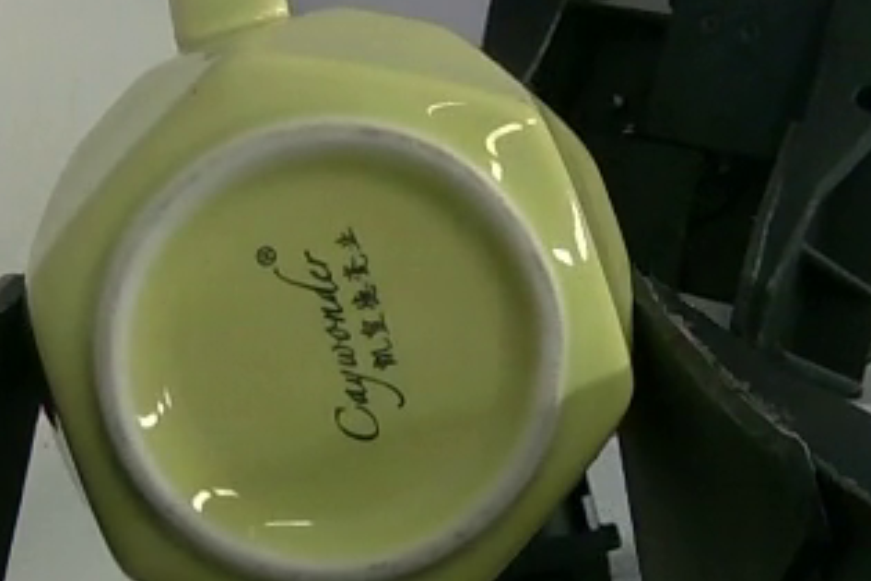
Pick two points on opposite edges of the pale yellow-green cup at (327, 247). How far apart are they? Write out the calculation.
Real size ≈ 6.4 cm
Edges: (67, 174), (626, 332)
Apparent size = sqrt((626 - 67)^2 + (332 - 174)^2) = 581 px
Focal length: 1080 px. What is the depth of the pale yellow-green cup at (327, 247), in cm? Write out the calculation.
Distance = focal length * real size / apparent size = 1080 * 6.4 / 581 = 11.9 cm
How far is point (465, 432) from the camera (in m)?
0.113
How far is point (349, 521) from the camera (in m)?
0.113
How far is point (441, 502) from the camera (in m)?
0.113
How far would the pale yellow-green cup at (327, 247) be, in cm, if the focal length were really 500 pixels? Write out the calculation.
Distance = focal length * real size / apparent size = 500 * 6.4 / 581 = 5.5 cm
